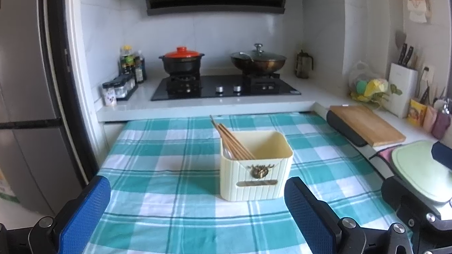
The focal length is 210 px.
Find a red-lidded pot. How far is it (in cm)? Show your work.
Pixel: (180, 62)
Opposite edges: (162, 61), (200, 60)
Size in the image = sqrt((200 - 162)^2 + (61 - 60)^2) = 38 px
True size: about 20.5 cm
Distance = focal length * true size / size in the image = 210 * 20.5 / 38 = 113.3 cm
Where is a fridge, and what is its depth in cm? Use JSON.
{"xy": [35, 139], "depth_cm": 88.8}
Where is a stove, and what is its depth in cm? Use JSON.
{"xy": [181, 86], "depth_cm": 110.1}
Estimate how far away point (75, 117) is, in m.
0.825
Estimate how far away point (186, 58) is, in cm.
104.4
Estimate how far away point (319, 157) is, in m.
0.590
